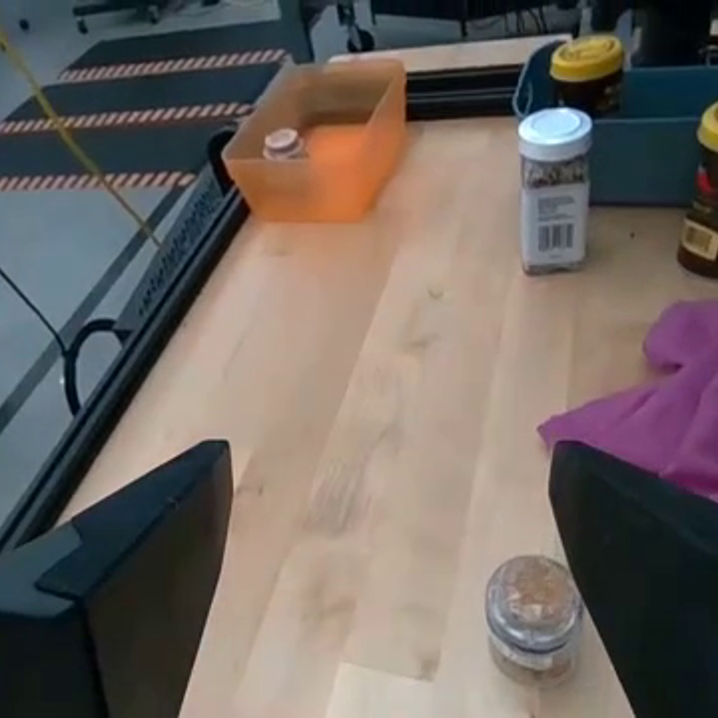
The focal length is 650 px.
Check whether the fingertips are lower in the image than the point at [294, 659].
no

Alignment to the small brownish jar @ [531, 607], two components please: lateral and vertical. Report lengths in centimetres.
right 6.9, down 12.4

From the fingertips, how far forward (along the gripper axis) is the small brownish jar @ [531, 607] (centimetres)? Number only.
11.3

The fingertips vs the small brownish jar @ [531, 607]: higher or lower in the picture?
higher

